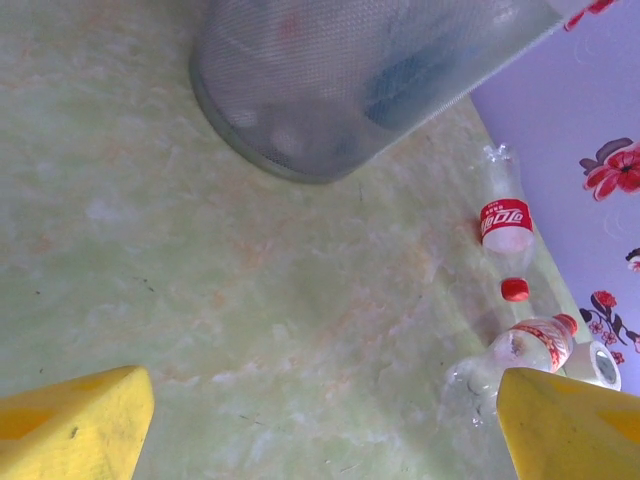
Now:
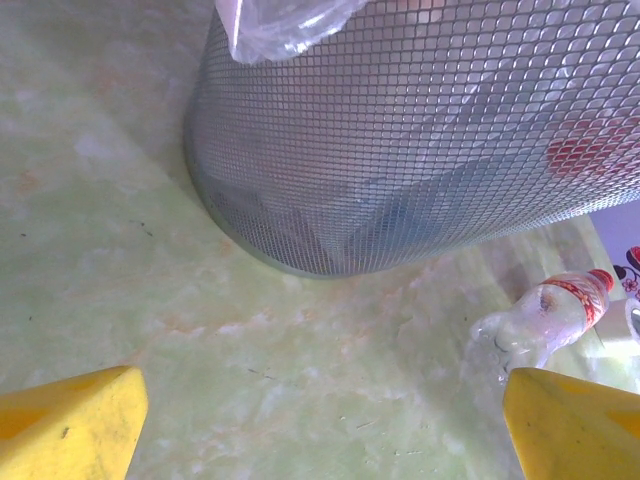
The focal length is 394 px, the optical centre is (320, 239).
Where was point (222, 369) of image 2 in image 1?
[215, 416]
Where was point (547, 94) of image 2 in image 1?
moved
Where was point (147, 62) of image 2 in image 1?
[152, 133]
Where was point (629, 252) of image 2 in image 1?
[593, 296]
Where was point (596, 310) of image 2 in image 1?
[561, 353]
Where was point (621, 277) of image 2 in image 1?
[587, 320]
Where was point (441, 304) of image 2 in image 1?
[418, 350]
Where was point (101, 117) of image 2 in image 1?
[110, 184]
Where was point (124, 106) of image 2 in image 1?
[131, 173]
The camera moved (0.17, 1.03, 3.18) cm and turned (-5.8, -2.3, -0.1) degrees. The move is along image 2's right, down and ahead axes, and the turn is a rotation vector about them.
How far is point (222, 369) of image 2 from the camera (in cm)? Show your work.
Match in image 1: (215, 416)
Lens distortion: small
With the camera's turn undone = (215, 416) rotated by (5.8, 2.3, 0.1) degrees = (235, 368)
Disparity in x = 235 - 222 = 13 px
Pixels from centre = 235 - 320 = -85 px
Depth = (focal length * move right - pixels from centre * move ahead) / disparity = (394 * 0.17 - (-85) * 3.18) / 13 = (66.98 - (-270.3)) / 13 = 337.28 / 13 = 25.9 cm
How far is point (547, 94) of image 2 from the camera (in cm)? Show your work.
Match in image 1: it moved, so can't triangulate
Depth by eye: about 14.1 cm
